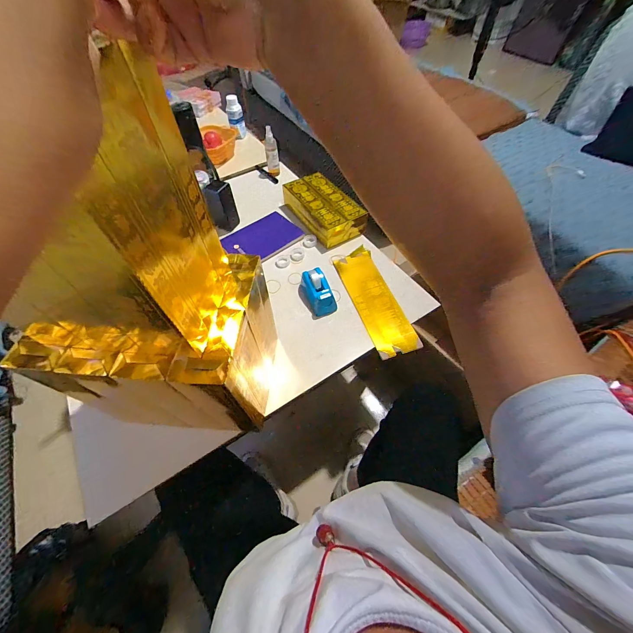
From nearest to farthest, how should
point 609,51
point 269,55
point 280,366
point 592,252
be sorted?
point 269,55
point 280,366
point 592,252
point 609,51

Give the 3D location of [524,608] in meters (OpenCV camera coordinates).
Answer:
(0.104, 0.146, 0.143)

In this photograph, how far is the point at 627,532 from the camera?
131mm

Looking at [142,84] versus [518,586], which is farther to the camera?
[142,84]

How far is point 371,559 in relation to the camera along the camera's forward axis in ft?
0.681

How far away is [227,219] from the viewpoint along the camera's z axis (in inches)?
31.46

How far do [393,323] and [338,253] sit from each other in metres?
0.261

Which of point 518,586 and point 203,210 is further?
point 203,210

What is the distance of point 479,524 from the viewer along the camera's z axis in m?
0.190

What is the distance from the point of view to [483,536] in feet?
0.593

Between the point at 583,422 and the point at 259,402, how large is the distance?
1.493ft

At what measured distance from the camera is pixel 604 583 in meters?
0.126

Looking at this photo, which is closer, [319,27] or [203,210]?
[319,27]

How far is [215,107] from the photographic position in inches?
52.40

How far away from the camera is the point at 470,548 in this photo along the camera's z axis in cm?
18.0

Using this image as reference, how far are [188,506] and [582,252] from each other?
146.7 centimetres

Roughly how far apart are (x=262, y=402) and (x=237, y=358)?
0.186 m

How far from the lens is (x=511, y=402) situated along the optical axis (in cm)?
17.9

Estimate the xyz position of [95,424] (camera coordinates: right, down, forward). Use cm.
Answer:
(-42.7, 20.8, 55.4)

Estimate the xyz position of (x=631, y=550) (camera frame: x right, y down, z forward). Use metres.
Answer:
(0.140, 0.104, 0.127)

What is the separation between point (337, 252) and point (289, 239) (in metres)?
0.154

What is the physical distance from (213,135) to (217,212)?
49.9cm

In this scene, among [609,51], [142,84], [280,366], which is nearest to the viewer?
[142,84]
